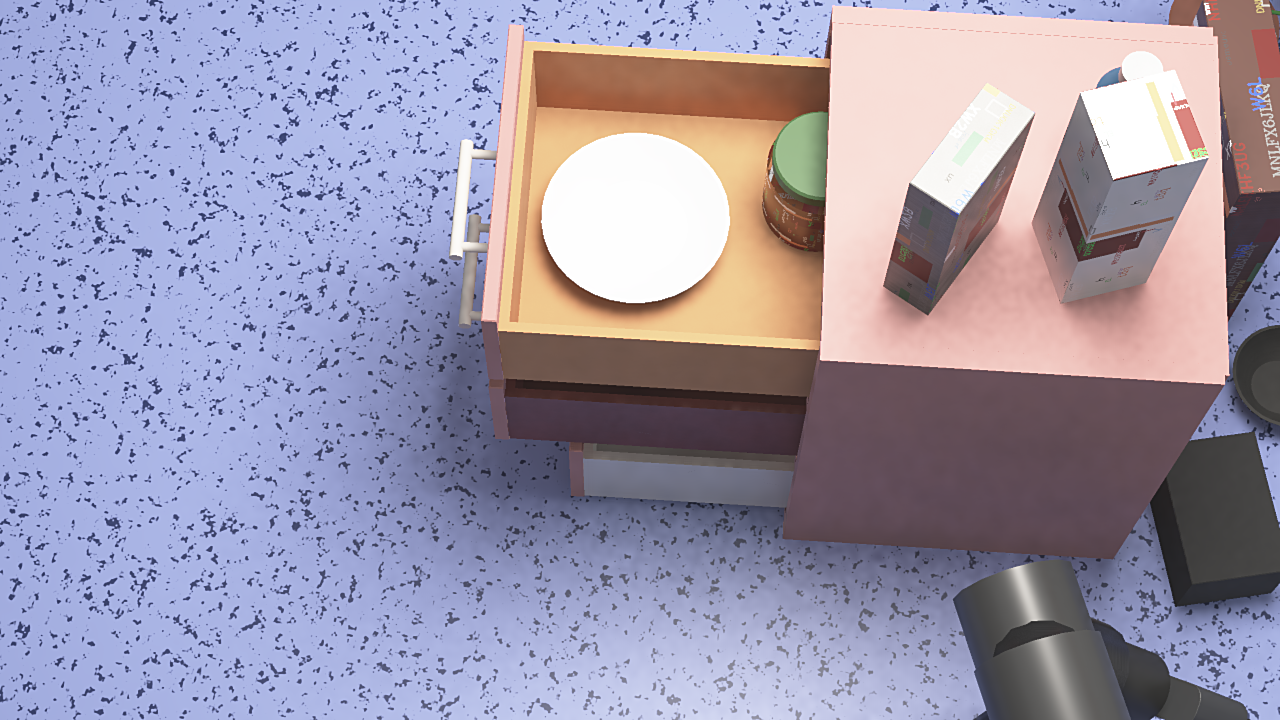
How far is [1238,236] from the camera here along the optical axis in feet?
6.76

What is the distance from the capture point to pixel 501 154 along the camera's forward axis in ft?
6.14

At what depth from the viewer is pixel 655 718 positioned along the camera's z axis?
212.5 centimetres

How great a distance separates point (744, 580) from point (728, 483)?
0.10 metres

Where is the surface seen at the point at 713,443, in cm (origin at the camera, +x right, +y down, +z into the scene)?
(6.3, 7.1, 204.0)

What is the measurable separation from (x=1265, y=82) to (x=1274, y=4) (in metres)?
0.42

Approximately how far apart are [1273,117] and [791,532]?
559 mm

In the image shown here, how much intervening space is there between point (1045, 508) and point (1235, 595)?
8.93 inches

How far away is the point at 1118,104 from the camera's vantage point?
1.63 metres

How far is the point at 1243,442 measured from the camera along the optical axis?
7.065 feet

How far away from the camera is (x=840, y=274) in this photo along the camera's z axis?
71.46 inches

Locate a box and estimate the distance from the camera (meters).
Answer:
(957, 198), 1.643 meters

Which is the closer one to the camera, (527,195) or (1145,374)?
(1145,374)

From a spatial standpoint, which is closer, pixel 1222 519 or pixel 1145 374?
pixel 1145 374

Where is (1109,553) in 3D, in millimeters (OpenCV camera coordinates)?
(426, 176, 2170)

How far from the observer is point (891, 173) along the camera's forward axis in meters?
1.85

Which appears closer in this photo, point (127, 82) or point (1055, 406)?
point (1055, 406)

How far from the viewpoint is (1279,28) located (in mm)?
2287
